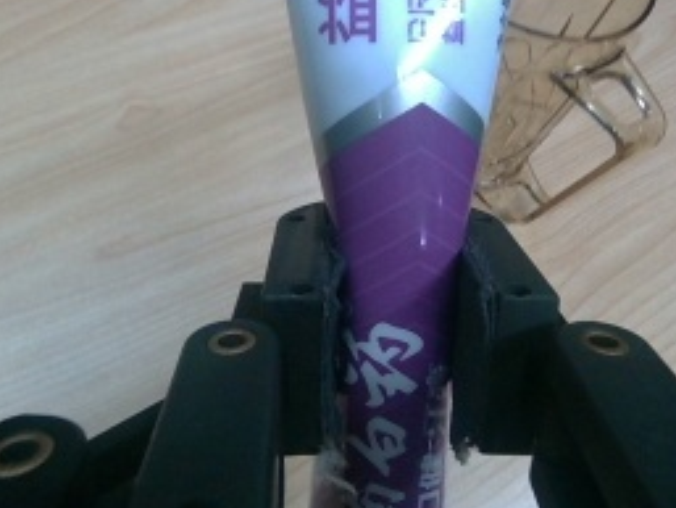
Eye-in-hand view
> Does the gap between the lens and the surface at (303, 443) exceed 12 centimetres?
no
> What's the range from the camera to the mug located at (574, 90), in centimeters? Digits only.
18.3
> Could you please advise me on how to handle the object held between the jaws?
Please grip it gently, as squeezing it too hard could crush it or push out anything inside.
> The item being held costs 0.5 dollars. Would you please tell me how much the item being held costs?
The item being held costs 0.5 dollars.
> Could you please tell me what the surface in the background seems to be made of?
It seems to be made of wood, or of a material with a light wood-grain finish.
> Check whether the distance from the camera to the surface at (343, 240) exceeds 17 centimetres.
no
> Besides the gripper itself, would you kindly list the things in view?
In view are a white and purple tube and a see-through amber cup with a handle, above a light wood-grain surface.
